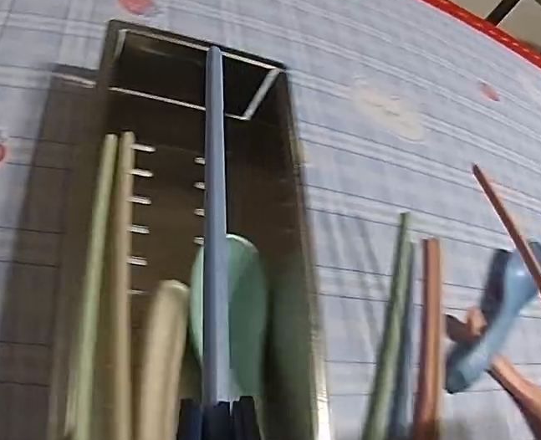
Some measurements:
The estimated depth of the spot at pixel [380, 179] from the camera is 12.7 inches.
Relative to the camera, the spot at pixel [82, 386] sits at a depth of 5.5 inches.
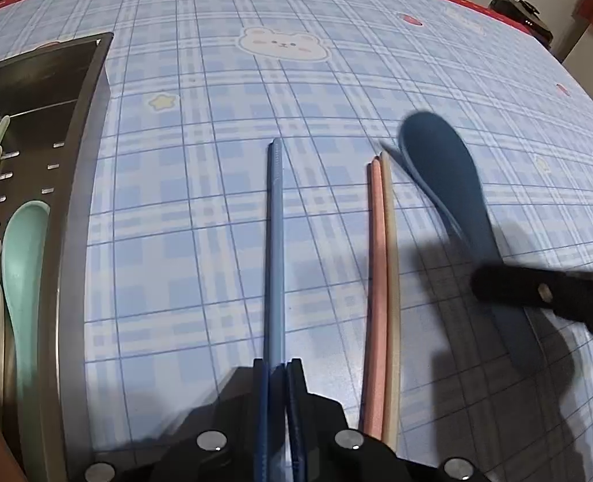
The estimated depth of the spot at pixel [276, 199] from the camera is 6.3 inches.
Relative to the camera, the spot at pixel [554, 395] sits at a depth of 5.6 inches.
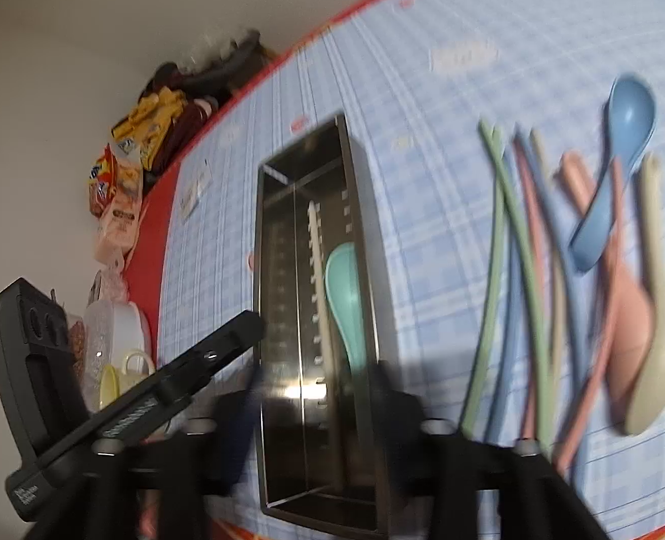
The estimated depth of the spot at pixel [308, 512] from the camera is 5.9 inches.
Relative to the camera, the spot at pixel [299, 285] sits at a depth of 10.0 inches.
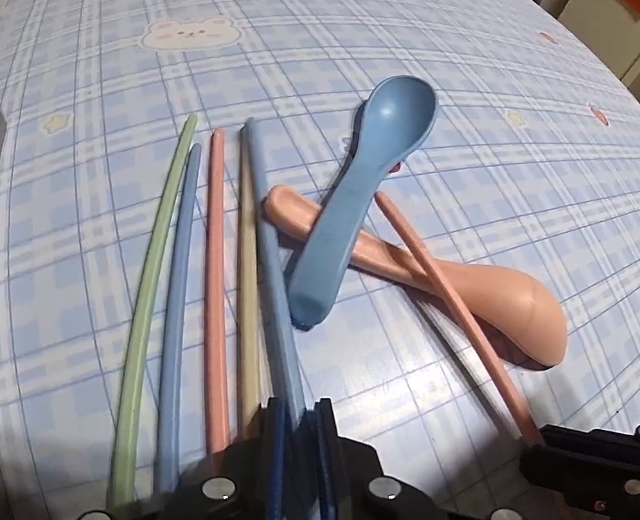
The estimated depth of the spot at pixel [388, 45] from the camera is 10.0 inches.
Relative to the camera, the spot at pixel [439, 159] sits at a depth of 7.9 inches.
